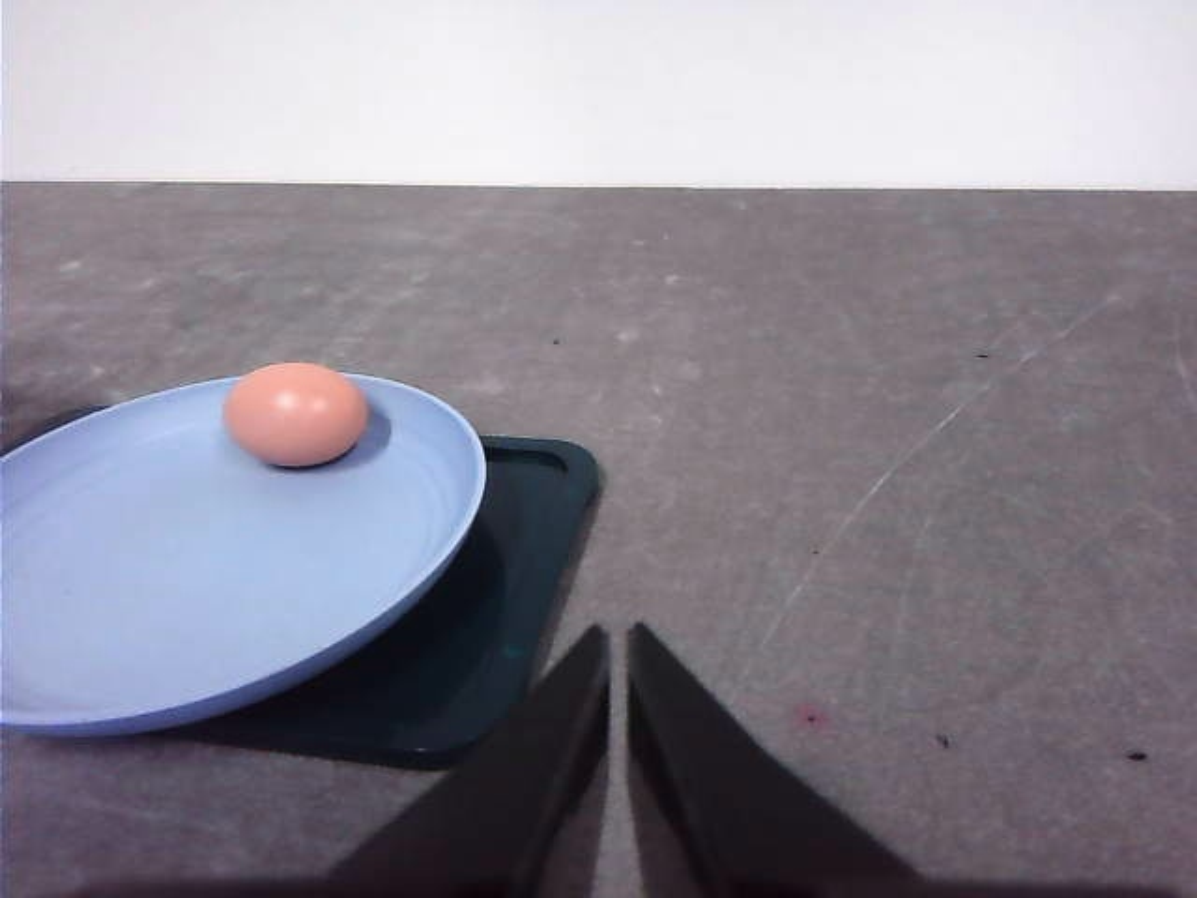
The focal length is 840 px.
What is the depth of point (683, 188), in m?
0.72
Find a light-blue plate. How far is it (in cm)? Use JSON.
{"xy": [189, 579], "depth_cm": 30.6}
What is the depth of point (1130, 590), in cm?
29.7
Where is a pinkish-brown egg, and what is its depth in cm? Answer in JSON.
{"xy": [292, 412], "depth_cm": 33.5}
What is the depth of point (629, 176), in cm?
71.9
